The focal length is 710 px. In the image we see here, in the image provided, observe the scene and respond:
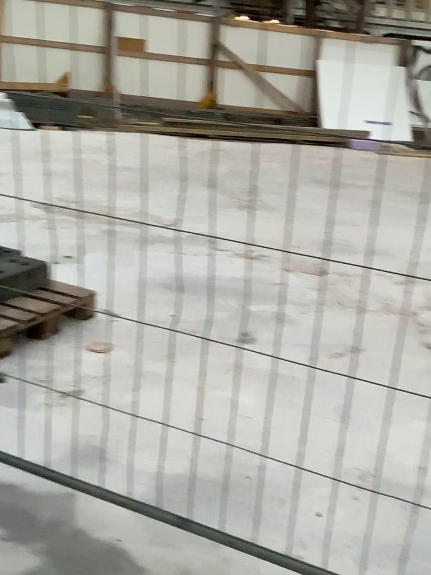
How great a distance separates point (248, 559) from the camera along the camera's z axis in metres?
2.17

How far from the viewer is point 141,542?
2229 millimetres

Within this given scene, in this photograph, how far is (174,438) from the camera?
2868 mm

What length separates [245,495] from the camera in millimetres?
2528

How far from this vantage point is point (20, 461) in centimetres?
254

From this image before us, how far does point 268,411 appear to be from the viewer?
312 centimetres

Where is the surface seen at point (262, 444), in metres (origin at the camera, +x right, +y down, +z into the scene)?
(0.19, 0.63, 2.85)

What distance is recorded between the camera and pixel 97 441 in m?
2.81

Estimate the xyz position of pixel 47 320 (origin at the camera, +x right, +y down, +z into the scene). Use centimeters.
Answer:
(-90, 18, 386)

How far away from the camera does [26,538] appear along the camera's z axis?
7.29 feet

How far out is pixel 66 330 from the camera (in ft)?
12.9

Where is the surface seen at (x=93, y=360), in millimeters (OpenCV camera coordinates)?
(-600, 364, 3563)
